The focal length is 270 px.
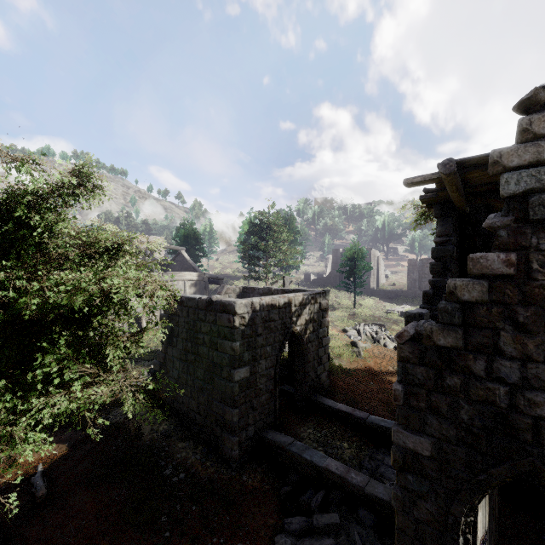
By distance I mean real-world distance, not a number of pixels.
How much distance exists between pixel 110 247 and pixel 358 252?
2643cm

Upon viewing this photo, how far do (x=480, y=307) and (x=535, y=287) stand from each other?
2.43 feet

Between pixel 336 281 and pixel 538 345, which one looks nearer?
pixel 538 345

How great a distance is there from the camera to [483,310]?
14.7 ft

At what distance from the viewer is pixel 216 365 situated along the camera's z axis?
900 centimetres

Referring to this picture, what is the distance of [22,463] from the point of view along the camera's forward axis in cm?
855

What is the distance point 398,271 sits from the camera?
56062 millimetres

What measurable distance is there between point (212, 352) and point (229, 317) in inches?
62.3

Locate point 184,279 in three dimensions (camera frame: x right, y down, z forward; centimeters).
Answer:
(-830, 68, 2566)

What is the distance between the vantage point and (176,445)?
915 centimetres

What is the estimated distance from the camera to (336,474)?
7391 millimetres

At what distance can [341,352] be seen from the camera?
1753cm

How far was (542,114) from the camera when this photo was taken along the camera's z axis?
3.97 m

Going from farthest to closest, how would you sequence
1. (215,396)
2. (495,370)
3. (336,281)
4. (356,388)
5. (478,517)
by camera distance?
(336,281) → (356,388) → (215,396) → (478,517) → (495,370)

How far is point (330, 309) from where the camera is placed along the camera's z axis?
30.1 meters

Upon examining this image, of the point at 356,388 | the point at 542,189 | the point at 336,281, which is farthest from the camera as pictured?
the point at 336,281

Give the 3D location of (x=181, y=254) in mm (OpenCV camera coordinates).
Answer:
(-10026, -2024, 30125)

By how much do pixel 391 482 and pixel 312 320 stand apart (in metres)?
5.91

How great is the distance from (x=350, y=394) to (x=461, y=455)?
865 centimetres

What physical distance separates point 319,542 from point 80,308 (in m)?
7.90

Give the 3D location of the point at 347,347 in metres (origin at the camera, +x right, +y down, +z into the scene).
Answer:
(4.76, 4.81, 17.39)

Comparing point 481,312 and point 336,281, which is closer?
point 481,312

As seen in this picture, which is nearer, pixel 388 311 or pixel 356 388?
pixel 356 388
